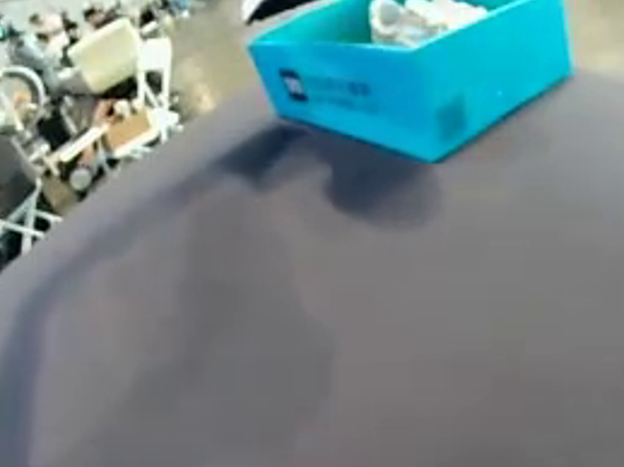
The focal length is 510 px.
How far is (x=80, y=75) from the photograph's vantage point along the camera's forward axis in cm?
291.4

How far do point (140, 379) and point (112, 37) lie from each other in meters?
2.839

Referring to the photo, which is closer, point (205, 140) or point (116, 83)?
point (205, 140)

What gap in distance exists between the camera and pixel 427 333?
0.386 metres

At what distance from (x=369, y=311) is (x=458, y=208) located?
0.491 ft

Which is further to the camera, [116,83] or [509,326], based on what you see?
[116,83]

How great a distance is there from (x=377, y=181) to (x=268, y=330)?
0.732ft

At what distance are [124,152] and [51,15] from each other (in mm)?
5364

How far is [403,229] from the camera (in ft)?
1.627

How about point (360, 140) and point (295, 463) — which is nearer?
point (295, 463)

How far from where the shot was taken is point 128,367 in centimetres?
49.2

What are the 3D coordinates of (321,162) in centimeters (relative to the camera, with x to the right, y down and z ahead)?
(1.1, -9.3, 65.8)

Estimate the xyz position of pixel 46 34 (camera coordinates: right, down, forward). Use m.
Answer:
(-3.591, -2.948, 5.939)

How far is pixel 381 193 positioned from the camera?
55.6 centimetres

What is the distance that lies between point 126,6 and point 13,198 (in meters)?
5.340

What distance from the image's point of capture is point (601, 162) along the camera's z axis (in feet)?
1.575

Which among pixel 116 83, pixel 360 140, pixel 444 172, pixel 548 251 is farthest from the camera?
pixel 116 83

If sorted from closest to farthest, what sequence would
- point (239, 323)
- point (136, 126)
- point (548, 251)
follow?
1. point (548, 251)
2. point (239, 323)
3. point (136, 126)

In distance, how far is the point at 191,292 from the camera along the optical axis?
547mm

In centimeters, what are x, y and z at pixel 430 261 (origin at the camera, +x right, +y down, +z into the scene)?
(10.5, 2.3, 44.7)

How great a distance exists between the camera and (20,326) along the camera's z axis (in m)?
0.671

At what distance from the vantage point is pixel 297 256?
0.522 metres

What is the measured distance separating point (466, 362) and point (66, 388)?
1.419 ft
